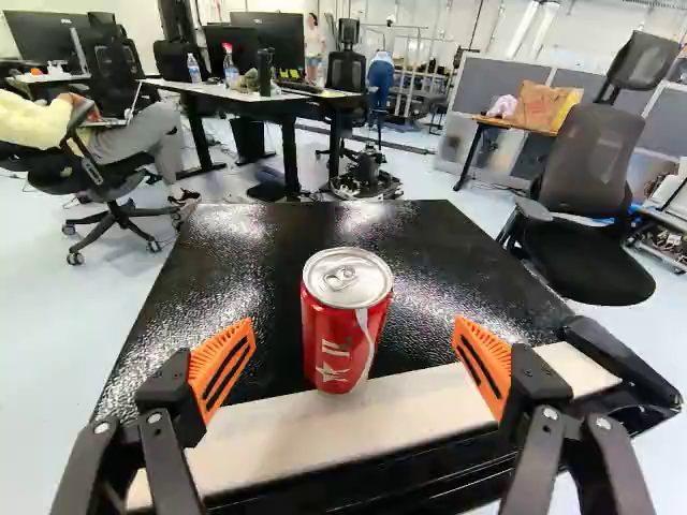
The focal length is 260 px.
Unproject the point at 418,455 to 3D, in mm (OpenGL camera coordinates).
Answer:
(46, -133, -182)

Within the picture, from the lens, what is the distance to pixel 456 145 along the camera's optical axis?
3219 millimetres

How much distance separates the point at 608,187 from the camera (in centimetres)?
113.4

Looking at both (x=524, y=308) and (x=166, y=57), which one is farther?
(x=166, y=57)

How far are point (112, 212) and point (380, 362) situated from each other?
198.9 centimetres

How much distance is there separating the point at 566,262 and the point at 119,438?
4.437 ft

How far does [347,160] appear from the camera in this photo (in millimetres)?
3017

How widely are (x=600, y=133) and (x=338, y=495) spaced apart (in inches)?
62.09

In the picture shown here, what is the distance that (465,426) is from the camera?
0.631ft

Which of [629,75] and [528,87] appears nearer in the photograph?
[629,75]

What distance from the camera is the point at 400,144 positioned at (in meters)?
4.222

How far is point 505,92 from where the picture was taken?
104.96 inches

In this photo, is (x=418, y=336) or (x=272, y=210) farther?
(x=272, y=210)

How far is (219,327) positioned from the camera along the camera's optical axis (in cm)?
24.6

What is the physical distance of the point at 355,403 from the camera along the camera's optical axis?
19.8 centimetres

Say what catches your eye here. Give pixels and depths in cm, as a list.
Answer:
- can (346, 323): 14.6 cm
- black fixture (623, 366): 23.3 cm

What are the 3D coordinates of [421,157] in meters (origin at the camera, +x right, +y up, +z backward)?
(1.002, 1.668, -3.808)

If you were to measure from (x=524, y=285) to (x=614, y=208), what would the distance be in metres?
1.318
